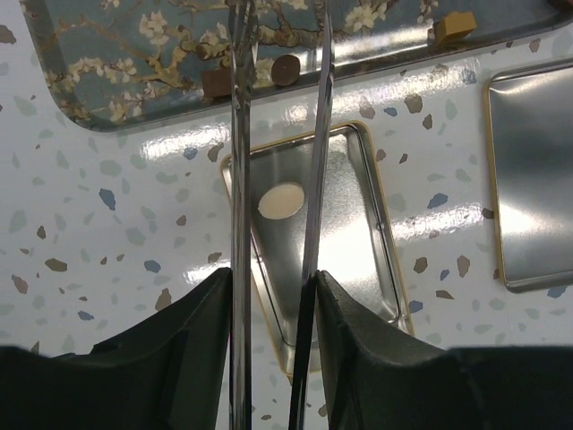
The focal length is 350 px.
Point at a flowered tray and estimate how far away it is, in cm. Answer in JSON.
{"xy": [124, 62], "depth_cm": 29.0}
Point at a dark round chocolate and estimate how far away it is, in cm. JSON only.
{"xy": [285, 72], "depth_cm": 27.5}
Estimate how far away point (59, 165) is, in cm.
31.1
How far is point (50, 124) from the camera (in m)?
0.305
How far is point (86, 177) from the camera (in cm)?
31.3
